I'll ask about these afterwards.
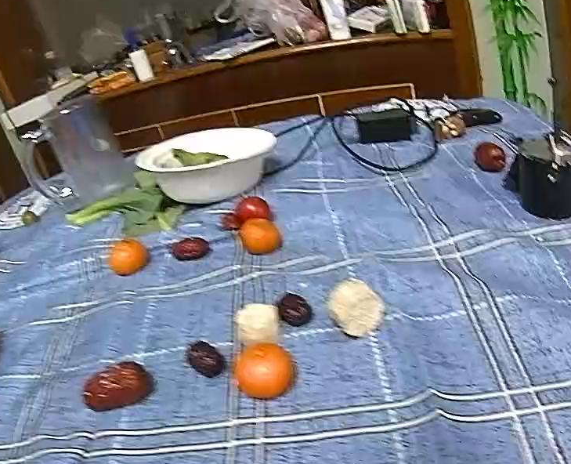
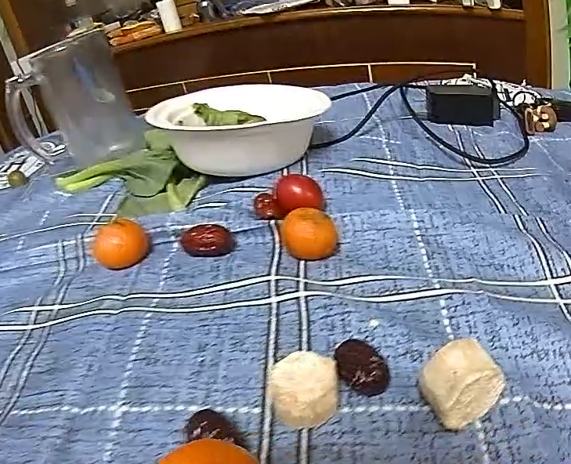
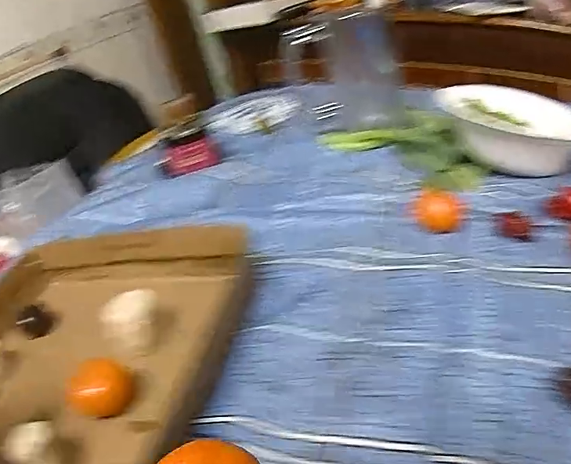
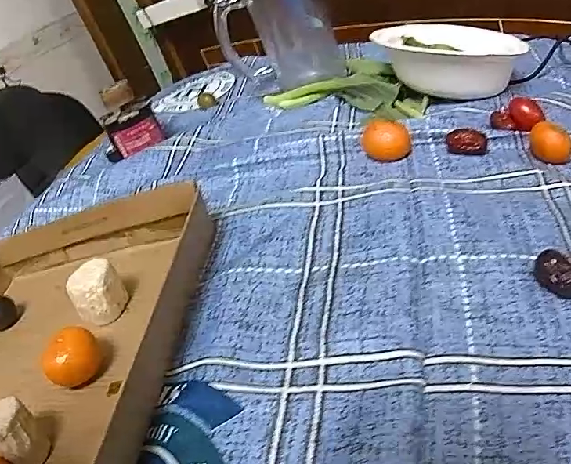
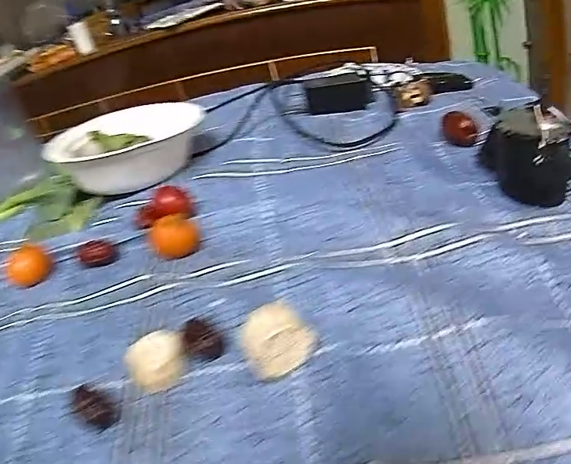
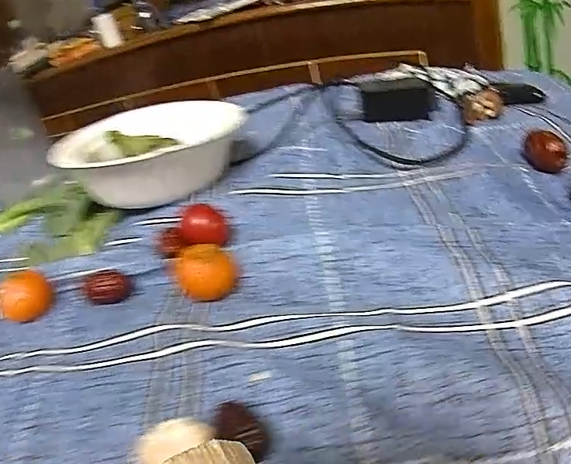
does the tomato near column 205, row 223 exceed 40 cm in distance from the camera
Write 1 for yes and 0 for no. 0
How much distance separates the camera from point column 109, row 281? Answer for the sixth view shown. Roughly 26.4 cm from the viewpoint.
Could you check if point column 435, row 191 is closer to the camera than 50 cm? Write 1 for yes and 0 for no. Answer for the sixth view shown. 1
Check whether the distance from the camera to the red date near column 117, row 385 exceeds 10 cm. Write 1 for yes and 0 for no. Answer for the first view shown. 1
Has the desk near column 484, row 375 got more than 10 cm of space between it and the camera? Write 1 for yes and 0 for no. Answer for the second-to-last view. 1
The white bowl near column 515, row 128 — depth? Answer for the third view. Approximately 36.6 cm.
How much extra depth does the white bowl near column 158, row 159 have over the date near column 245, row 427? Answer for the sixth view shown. The white bowl near column 158, row 159 is farther by 15.3 cm.
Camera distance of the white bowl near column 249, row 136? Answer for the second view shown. The white bowl near column 249, row 136 sits about 35.2 cm away.
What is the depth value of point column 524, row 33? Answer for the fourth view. Roughly 83.5 cm.
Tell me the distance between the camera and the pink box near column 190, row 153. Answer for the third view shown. 51.0 cm.
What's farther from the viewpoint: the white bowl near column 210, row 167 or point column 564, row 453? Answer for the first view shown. The more distant is the white bowl near column 210, row 167.
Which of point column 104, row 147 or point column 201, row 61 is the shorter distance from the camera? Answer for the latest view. Point column 104, row 147, by the look of it.
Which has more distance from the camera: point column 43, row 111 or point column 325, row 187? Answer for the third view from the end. Point column 43, row 111, by depth.
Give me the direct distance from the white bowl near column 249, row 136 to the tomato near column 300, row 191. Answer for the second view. About 6.7 cm, straight-line.
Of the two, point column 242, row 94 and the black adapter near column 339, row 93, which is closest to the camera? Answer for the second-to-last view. That would be the black adapter near column 339, row 93.
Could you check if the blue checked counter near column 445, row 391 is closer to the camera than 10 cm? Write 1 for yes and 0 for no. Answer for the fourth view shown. 0
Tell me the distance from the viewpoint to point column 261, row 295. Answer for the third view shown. Looks like 31.5 cm.
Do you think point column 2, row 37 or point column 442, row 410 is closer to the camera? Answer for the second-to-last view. Point column 442, row 410, by the look of it.
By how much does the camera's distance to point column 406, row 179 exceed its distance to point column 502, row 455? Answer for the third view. by 24.2 cm
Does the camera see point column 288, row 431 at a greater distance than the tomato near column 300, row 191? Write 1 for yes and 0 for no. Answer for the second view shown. 0
